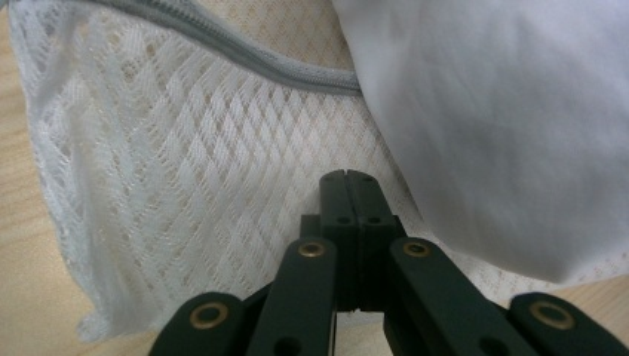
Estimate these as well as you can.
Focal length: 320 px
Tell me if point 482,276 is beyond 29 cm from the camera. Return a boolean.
false

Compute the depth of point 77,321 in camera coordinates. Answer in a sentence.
The range from the camera to point 77,321 is 9.4 cm.

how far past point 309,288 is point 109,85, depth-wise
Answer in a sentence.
From the camera, point 109,85 is more distant than point 309,288 by 4.4 cm.

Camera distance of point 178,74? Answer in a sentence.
The range from the camera to point 178,74 is 10.8 cm.

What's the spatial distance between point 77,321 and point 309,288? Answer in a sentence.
Between point 77,321 and point 309,288, the distance is 8.0 cm.

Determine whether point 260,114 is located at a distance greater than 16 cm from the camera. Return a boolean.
false

